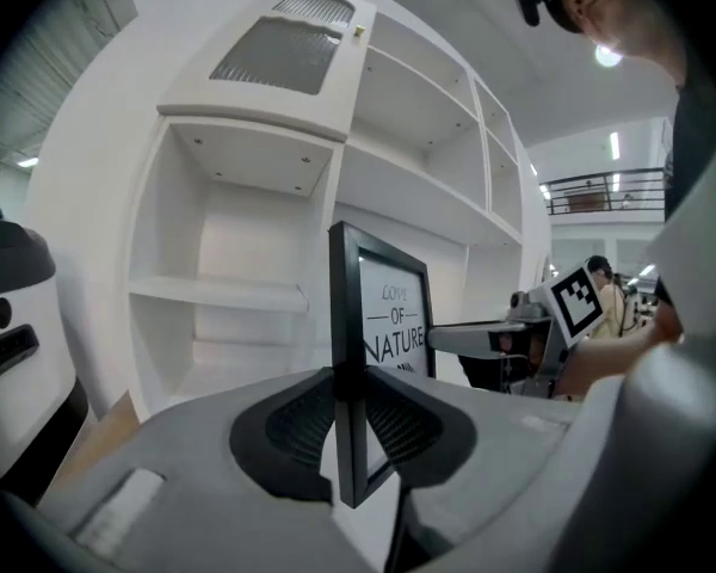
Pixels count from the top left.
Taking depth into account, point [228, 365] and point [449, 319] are 0.817 m apart.
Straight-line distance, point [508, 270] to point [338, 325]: 0.747 m.
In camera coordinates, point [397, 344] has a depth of 0.145 m.
